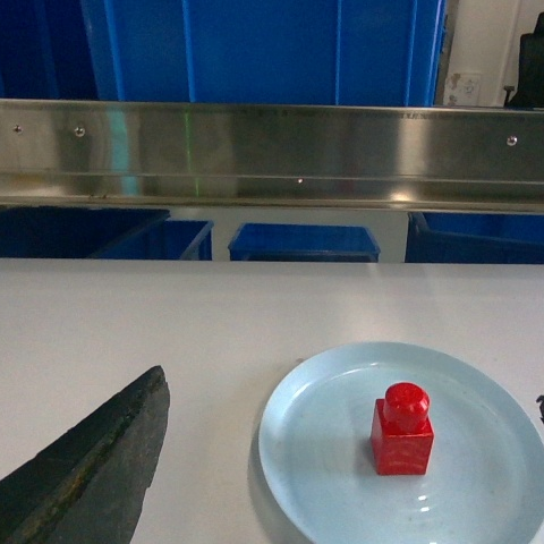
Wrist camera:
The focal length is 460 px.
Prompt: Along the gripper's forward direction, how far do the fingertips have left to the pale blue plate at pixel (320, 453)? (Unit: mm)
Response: roughly 130 millimeters

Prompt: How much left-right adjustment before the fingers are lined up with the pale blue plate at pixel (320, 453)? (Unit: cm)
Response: 1.0 centimeters left

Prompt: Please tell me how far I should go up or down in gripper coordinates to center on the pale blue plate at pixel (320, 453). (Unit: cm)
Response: 18.3 centimeters down

